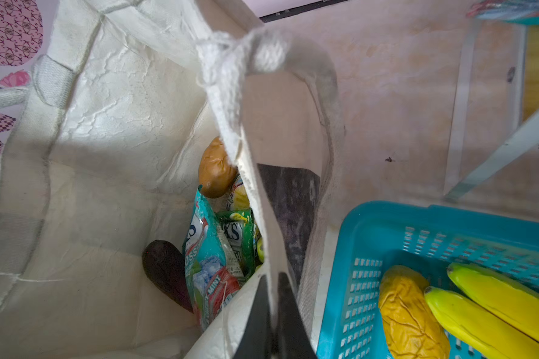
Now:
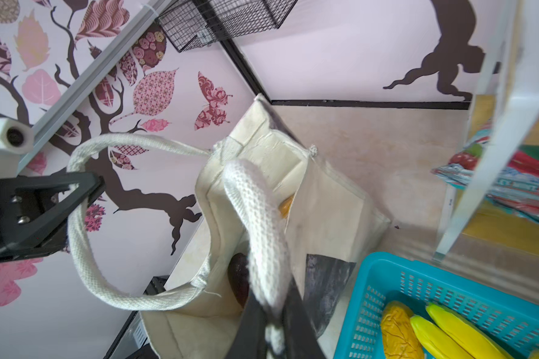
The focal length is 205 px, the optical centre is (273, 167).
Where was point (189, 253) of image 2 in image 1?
hidden
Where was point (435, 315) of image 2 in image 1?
[464, 284]
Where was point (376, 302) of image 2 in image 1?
[369, 275]
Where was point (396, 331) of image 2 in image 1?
[405, 318]
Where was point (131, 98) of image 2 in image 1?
out of view
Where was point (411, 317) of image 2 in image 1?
[426, 291]
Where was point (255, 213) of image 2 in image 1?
moved
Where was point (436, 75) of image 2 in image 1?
out of view
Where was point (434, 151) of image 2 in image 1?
[433, 40]
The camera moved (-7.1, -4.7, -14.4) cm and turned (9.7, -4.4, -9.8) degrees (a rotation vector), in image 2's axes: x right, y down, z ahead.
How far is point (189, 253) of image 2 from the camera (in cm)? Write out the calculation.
In image 1: hidden, so can't triangulate
Estimated depth: about 65.3 cm
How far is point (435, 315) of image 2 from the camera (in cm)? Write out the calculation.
In image 1: (464, 284)
Lens distortion: small, but non-square pixels can throw off triangulation
Estimated depth: about 28.4 cm
